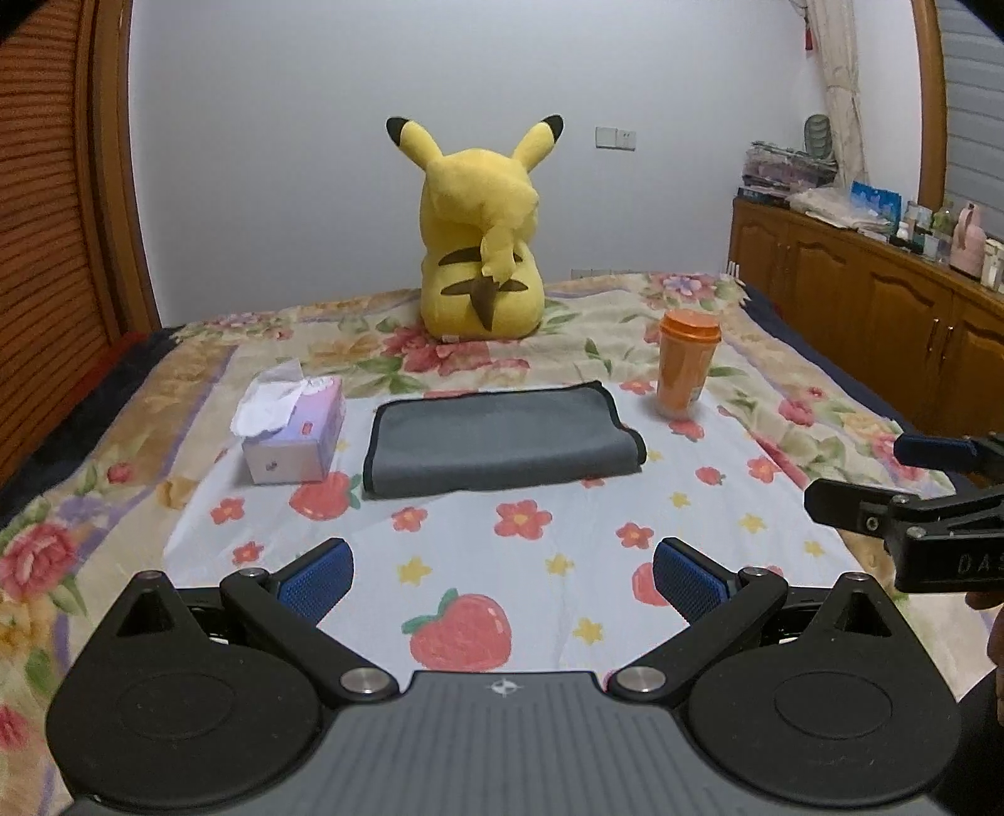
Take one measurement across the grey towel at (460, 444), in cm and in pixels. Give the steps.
Actual span ≈ 30.1 cm
Edge pixels: (367, 453), (630, 428)
Span in the image = √((630 − 367)² + (453 − 428)²) = 264 px
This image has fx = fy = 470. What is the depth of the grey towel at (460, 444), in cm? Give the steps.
Depth = focal length × actual span ÷ span in the image = 470 × 30.1 ÷ 264 = 53.6 cm
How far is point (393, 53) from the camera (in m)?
1.229
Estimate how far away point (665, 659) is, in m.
0.064
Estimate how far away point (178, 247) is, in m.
1.444
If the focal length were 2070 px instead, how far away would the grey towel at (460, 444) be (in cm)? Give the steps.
Depth = focal length × actual span ÷ span in the image = 2070 × 30.1 ÷ 264 = 236.0 cm
